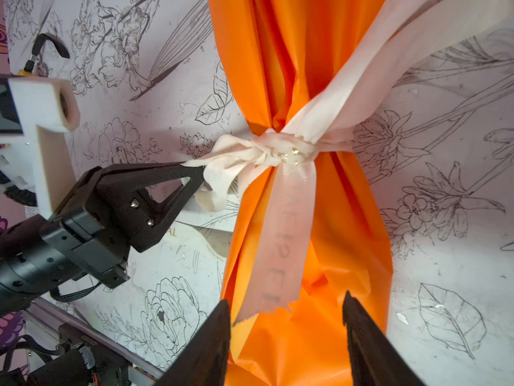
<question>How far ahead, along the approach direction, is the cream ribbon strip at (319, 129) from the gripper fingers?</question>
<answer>Approx. 4.7 cm.</answer>
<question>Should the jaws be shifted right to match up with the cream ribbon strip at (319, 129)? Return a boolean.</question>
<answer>True</answer>
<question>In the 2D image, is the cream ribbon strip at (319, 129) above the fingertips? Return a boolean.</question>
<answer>True.</answer>
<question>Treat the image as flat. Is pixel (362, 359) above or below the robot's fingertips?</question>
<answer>Below.</answer>
